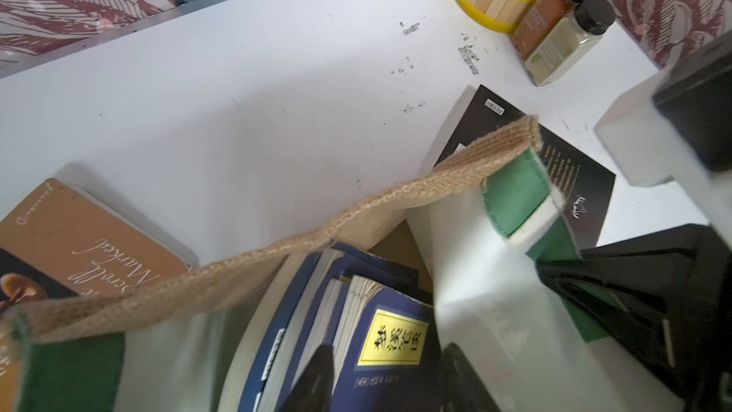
fingertips to the brown book located at (63, 248): 32.9 centimeters
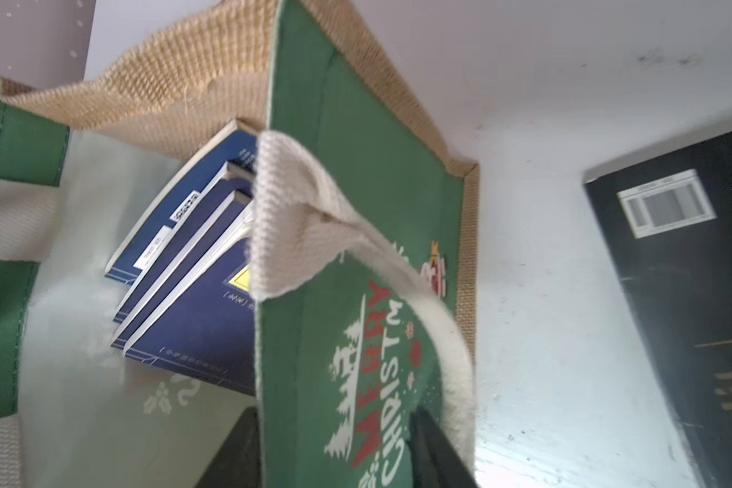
fingertips to the book located at (232, 146): 14.0 centimeters
